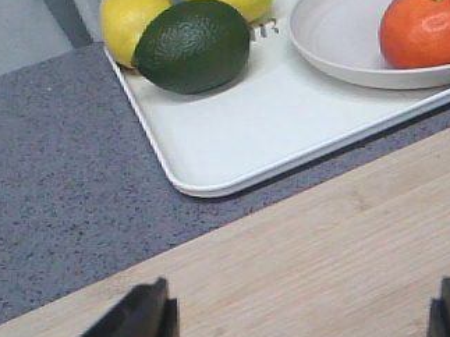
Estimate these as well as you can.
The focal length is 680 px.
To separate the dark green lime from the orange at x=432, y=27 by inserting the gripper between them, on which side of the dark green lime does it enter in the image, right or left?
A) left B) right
B
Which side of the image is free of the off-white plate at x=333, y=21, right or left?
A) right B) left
B
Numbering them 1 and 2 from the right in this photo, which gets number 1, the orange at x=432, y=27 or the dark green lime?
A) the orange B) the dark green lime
A
